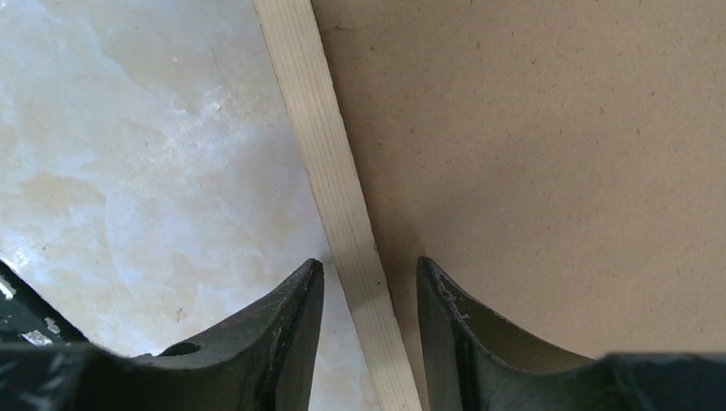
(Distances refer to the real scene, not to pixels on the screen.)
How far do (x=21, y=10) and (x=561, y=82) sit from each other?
0.548 ft

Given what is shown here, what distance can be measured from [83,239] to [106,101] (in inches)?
1.87

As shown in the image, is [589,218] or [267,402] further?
[589,218]

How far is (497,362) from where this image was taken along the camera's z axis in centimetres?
6.2

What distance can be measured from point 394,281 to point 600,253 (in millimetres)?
81

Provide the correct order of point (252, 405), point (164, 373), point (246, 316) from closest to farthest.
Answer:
point (164, 373), point (252, 405), point (246, 316)

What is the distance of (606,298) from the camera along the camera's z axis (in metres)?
0.164

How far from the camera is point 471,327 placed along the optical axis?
8.4 cm

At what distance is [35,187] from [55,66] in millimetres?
39

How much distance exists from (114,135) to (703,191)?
0.696 ft

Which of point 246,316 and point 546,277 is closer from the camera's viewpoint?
point 246,316

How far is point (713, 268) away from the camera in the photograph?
166mm

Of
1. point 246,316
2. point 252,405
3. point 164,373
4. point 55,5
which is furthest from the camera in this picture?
point 55,5

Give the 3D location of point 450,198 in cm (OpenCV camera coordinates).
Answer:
(3.1, -0.2, 14.6)

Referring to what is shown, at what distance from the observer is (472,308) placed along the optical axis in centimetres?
9.7

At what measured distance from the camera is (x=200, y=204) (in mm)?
145

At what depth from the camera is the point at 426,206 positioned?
14.6cm

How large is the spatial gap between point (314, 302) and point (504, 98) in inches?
3.57

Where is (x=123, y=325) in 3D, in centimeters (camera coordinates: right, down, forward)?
(-8.6, 4.3, 15.4)

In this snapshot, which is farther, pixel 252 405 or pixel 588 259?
pixel 588 259

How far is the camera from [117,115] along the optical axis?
13.5cm

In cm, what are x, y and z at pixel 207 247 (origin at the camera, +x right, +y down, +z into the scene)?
(-5.4, 1.5, 15.0)

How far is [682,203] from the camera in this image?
157mm
